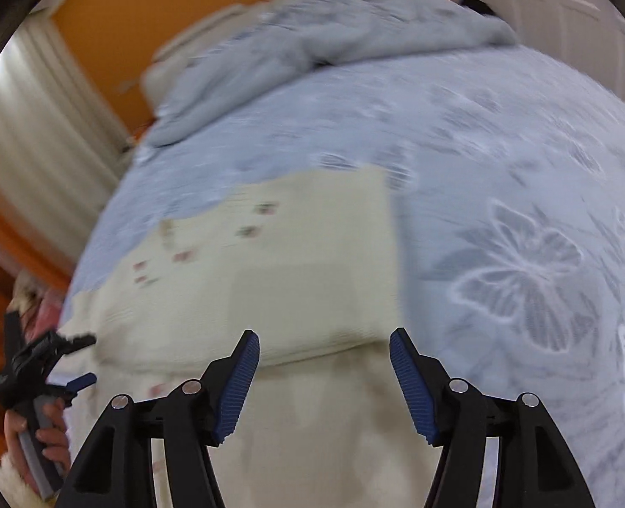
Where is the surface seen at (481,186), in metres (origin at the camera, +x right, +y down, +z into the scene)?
(0.158, -0.067, 0.205)

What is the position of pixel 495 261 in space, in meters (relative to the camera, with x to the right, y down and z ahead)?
(0.137, 0.004, 0.162)

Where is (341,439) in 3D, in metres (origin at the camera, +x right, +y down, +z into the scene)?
(0.017, 0.112, 0.129)

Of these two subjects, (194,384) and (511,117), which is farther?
(511,117)

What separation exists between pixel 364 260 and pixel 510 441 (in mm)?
162

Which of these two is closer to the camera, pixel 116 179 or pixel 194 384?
pixel 194 384

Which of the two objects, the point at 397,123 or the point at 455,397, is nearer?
the point at 455,397

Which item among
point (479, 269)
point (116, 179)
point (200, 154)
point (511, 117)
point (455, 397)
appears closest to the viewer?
point (455, 397)

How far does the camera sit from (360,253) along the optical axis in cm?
20.4

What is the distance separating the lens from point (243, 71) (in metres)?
0.664

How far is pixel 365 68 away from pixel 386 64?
55 millimetres

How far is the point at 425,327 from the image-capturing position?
6.25 inches

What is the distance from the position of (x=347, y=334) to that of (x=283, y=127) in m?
0.394

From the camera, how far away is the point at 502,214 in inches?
7.12

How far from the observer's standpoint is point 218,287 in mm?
244

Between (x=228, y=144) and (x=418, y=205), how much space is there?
42.1 centimetres

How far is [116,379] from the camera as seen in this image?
23.6 cm

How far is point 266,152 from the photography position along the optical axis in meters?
0.392

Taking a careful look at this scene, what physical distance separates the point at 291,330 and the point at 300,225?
0.106 metres

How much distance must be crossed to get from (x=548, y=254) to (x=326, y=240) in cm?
19.2

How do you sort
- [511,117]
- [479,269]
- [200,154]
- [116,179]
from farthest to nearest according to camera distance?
1. [116,179]
2. [200,154]
3. [511,117]
4. [479,269]

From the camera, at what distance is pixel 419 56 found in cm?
49.9

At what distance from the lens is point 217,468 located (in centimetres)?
14.0
